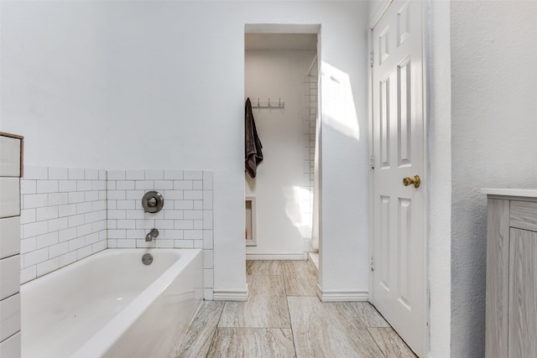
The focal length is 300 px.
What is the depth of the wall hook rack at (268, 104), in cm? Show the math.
Edge pixels: (251, 103), (284, 103)
Physical span ≈ 36.9 cm
Span in pixels = 284 - 251 = 33 px
Depth = focal length × physical span / span in pixels = 300 × 36.9 / 33 = 335.5 cm
